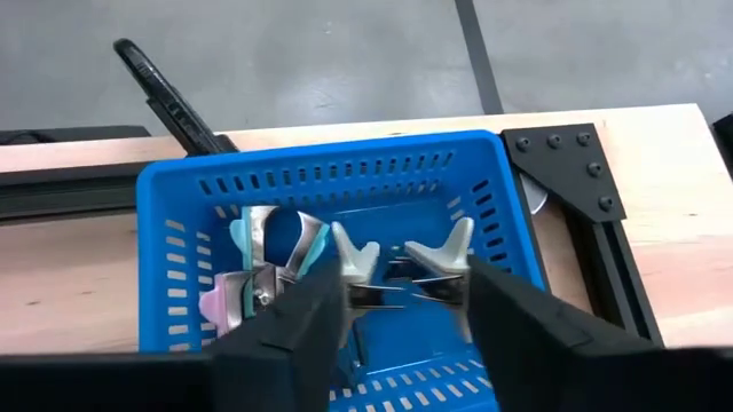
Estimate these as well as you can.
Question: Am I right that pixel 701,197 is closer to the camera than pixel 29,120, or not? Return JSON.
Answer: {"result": true}

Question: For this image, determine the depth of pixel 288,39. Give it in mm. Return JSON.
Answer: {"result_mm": 1264}

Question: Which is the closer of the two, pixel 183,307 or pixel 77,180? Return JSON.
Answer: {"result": "pixel 183,307"}

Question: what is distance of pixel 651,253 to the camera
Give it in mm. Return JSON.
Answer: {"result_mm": 223}

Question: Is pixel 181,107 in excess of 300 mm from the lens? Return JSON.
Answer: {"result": false}

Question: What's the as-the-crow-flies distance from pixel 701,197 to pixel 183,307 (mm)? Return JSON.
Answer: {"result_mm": 313}

